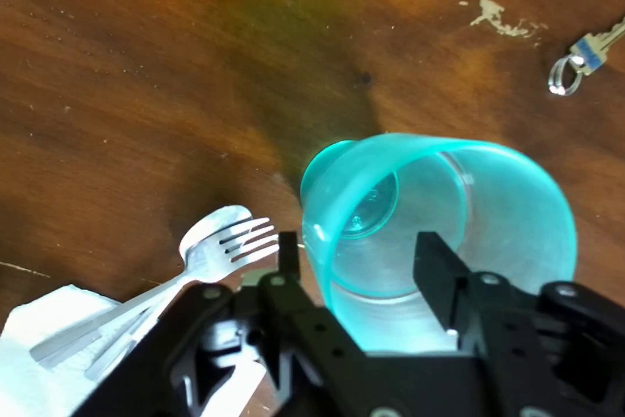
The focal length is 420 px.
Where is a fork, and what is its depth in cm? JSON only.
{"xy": [221, 255], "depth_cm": 26.8}
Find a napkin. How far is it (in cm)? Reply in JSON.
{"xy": [20, 390], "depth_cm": 28.2}
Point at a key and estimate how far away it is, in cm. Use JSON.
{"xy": [588, 51], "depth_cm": 26.2}
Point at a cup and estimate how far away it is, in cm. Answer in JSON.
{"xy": [393, 186], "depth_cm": 27.2}
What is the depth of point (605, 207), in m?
0.294
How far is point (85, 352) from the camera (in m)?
0.280
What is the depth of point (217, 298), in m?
0.114
